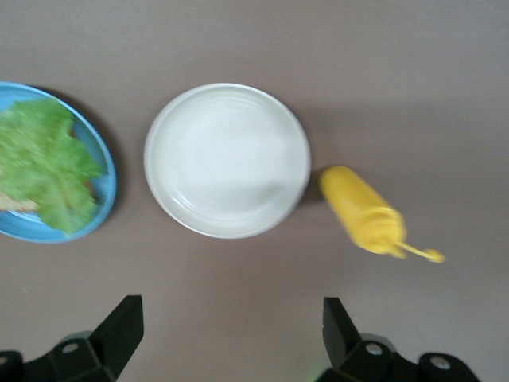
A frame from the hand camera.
whats the distance to the lettuce from the gripper fingers
(in cm) Just the number.
30.8
How do I reposition the tool tip sideways and up or down so it's aimed at the yellow mustard bottle, in cm? Just the number. Use signs: + is left and down.
[-12.1, -1.6]
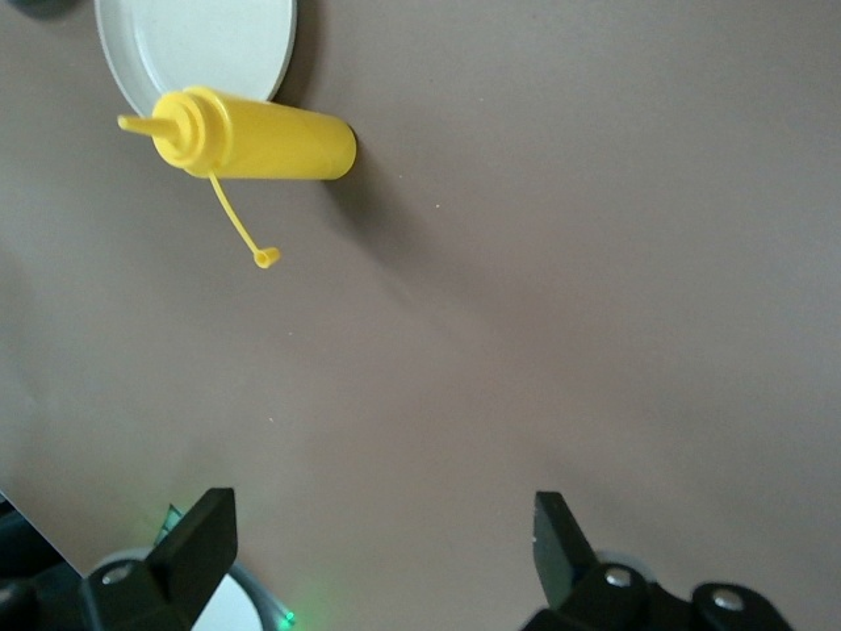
whats the distance to the yellow mustard bottle from the gripper fingers
(in cm) Just the number.
20.9
